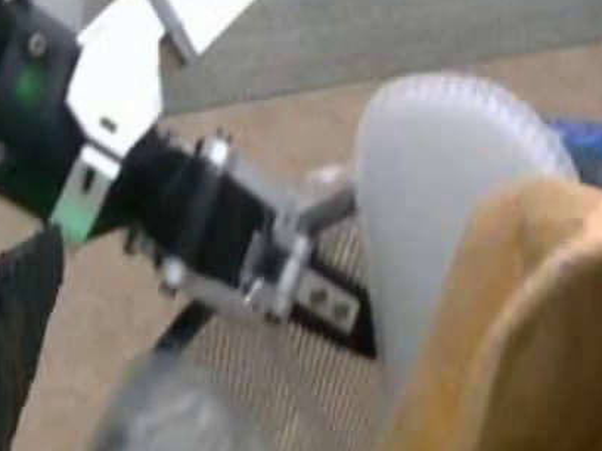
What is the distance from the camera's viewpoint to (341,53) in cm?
118.7

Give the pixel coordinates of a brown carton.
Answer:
(537,416)

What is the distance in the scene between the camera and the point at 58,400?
2.189 ft

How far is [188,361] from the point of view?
23.4cm

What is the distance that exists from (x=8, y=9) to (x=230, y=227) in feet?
0.27

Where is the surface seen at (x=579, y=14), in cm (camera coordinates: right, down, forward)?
(52.9, -30.2, 138.3)

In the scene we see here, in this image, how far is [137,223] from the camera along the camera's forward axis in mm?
235

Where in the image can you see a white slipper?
(441, 165)

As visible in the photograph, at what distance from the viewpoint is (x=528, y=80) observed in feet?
3.86

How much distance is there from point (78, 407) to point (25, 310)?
0.59m

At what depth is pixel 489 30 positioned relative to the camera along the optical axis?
1297mm

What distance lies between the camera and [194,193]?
0.23 m

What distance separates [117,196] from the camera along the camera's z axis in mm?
230

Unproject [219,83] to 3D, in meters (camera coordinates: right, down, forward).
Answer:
(-0.123, -0.159, 1.084)
